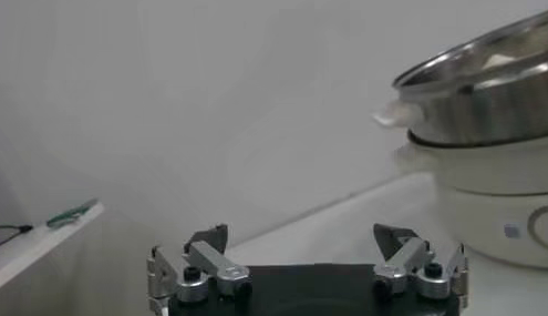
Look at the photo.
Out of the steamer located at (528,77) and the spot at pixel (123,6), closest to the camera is the steamer located at (528,77).
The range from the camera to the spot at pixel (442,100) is 13.8 in.
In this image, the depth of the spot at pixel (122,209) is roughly 31.3 in.
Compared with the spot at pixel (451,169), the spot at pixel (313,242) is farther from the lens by 9.7 in.
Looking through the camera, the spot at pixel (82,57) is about 28.6 in away.
